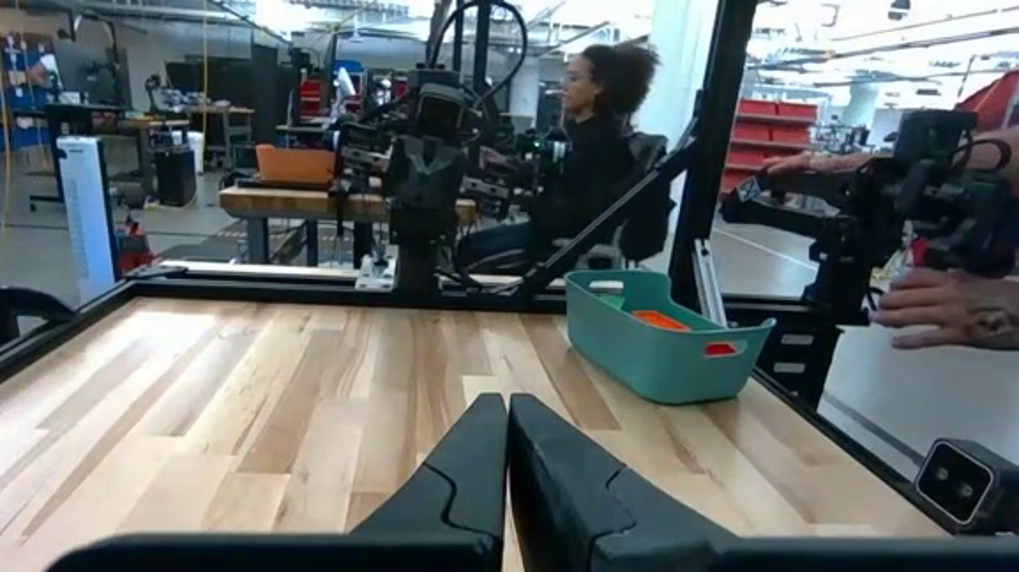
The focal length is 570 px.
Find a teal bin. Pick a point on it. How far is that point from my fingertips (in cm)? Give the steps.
Where the fingertips would meet: at (510, 422), depth ≈ 11.0 cm
Teal bin: at (684, 368), depth ≈ 53.2 cm
Forward = object depth - fingertip depth = 53.2 - 11.0 = 42.2 cm
Right of the fingertips ≈ 20.1 cm
Down from the fingertips ≈ 2.3 cm
Straight-line distance = √(forward² + right² + down²) = √(42.2² + 20.1² + 2.3²) = 46.8 cm
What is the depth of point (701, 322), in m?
0.620
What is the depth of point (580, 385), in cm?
57.5
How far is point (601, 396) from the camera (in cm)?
55.6
